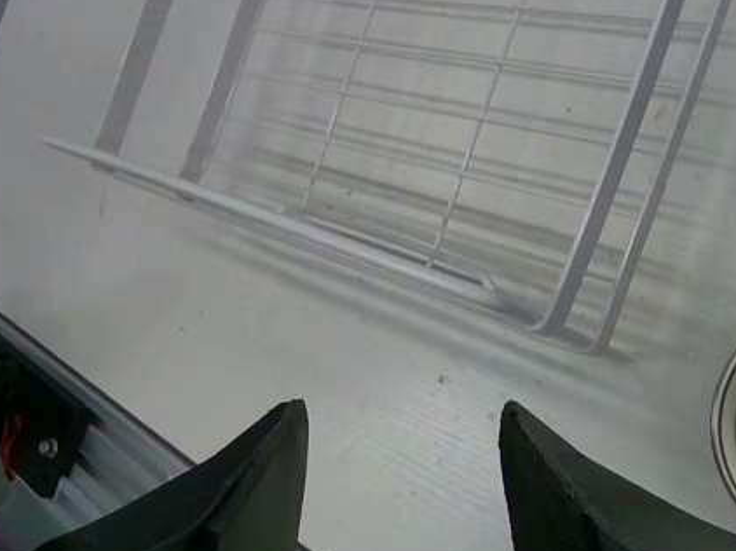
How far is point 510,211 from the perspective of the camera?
0.336 metres

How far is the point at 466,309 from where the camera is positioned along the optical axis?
1.111 ft

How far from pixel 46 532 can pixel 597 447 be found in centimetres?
39.4

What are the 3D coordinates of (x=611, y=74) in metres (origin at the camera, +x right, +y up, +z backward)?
(0.115, 0.095, -0.320)

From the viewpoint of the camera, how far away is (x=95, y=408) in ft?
1.583

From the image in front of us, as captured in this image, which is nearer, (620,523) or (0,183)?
(620,523)

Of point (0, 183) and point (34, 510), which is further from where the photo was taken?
point (0, 183)

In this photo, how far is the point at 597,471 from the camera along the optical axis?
98mm

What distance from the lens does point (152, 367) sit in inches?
18.20

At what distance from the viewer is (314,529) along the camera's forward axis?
363 mm

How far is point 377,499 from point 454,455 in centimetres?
4.9

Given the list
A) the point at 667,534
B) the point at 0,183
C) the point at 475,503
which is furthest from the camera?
the point at 0,183

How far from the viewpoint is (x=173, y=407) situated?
44.3 centimetres

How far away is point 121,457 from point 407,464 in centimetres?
21.9

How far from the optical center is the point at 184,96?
49.9cm

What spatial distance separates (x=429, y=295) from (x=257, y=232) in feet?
0.437

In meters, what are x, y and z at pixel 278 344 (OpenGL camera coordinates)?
(-0.052, -0.040, -0.403)

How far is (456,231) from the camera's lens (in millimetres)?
352

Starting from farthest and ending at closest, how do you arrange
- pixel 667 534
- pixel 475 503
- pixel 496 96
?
pixel 496 96 > pixel 475 503 > pixel 667 534

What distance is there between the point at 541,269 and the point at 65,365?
37.2 cm

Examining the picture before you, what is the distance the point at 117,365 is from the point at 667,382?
36.2 centimetres

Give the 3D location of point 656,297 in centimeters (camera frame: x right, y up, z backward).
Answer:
(12.4, -0.9, -28.8)

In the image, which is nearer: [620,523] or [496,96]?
[620,523]
